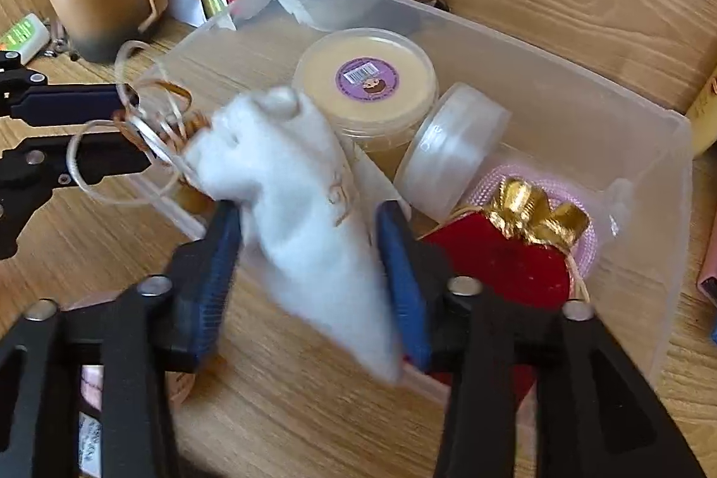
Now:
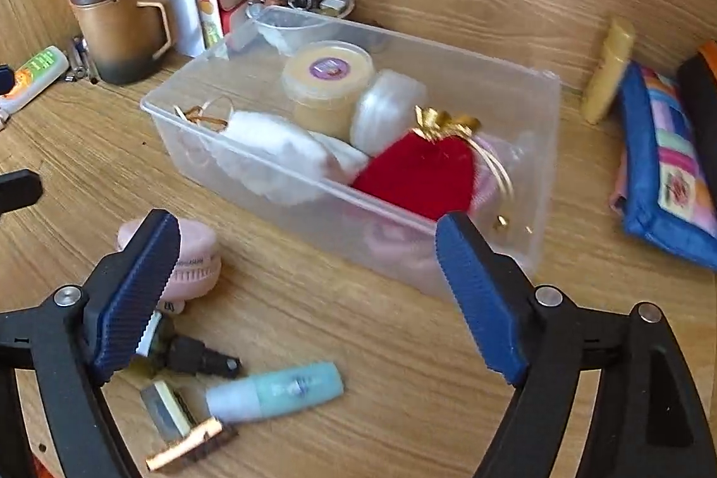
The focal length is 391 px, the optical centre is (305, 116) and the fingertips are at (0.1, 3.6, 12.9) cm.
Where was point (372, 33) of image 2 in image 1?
[432, 17]
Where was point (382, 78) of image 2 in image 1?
[451, 100]
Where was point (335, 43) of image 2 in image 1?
[376, 32]
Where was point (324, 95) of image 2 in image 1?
[361, 129]
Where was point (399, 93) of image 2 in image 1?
[475, 127]
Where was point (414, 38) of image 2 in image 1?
[492, 33]
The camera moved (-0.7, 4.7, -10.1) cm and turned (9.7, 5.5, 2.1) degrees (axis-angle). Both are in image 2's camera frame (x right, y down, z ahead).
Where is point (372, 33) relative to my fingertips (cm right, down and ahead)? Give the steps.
In image 1: (432, 17)
Lens distortion: small
Without the rotation = (432, 17) rotated by (-9.7, -5.5, -2.1) degrees = (386, 83)
Parallax in y = 83 - 33 = 50 px
Pixels from centre = 83 - 116 = -33 px
Depth = (focal length · move down - pixels from centre · move ahead) / parallax = (391 · 4.7 - (-33) · (-10.1)) / 50 = (1837.7 - 333.3) / 50 = 1504.4 / 50 = 30.1 cm
Right of the camera ≈ 5.3 cm
Down from the camera ≈ -6.5 cm
Offset = (right, down, depth) - fingertips = (5.3, -6.5, 30.1) - (0.1, 3.6, 12.9) = (5.2, -10.1, 17.2) cm
Between the fingers? no
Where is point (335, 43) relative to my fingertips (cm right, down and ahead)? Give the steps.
In image 1: (376, 32)
Lens distortion: small
Without the rotation = (376, 32) rotated by (-9.7, -5.5, -2.1) degrees = (335, 98)
Parallax in y = 98 - 43 = 55 px
Pixels from centre = 98 - 116 = -18 px
Depth = (focal length · move down - pixels from centre · move ahead) / parallax = (391 · 4.7 - (-18) · (-10.1)) / 55 = (1837.7 - 181.8) / 55 = 1655.9 / 55 = 30.1 cm
Right of the camera = (x - centre x) · depth / focal length = (335 - 305) · 30.1 / 391 = 2.3 cm
Down from the camera = (y - centre y) · depth / focal length = (43 - 116) · 30.1 / 391 = -5.6 cm
Offset = (right, down, depth) - fingertips = (2.3, -5.6, 30.1) - (0.1, 3.6, 12.9) = (2.2, -9.2, 17.2) cm
Between the fingers? no
